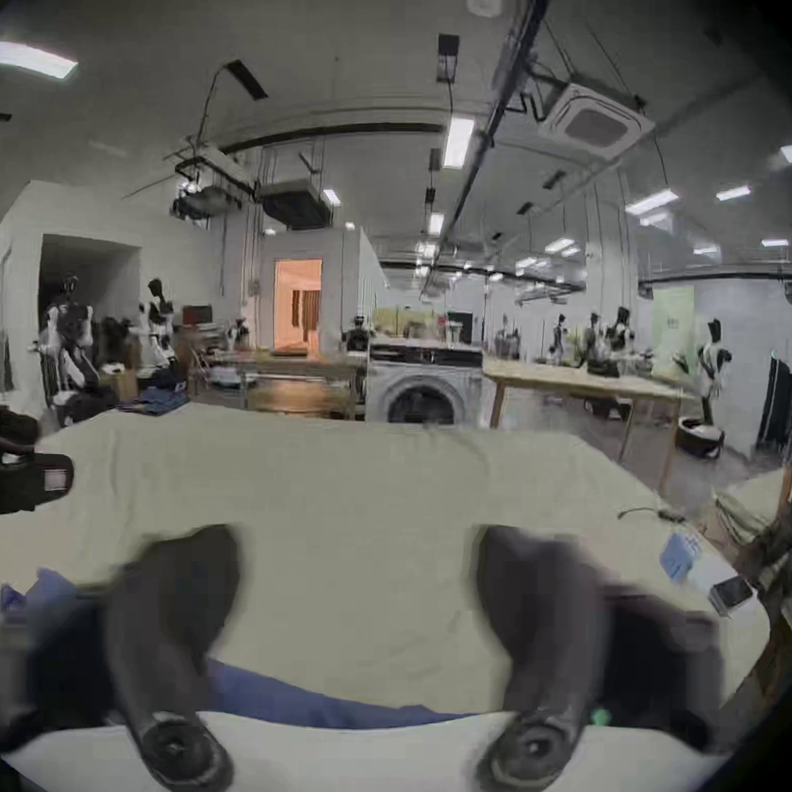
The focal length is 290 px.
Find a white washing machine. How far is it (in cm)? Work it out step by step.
Pixel: (419, 380)
Opposite edges: (366, 379), (481, 384)
Span in pixels = sqrt((481 - 366)^2 + (384 - 379)^2) = 115 px
True span ≈ 57.7 cm
Depth = focal length * true span / span in pixels = 290 * 57.7 / 115 = 145.5 cm
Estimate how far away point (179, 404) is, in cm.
112.4
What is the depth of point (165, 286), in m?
4.321
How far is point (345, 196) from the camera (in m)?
6.806
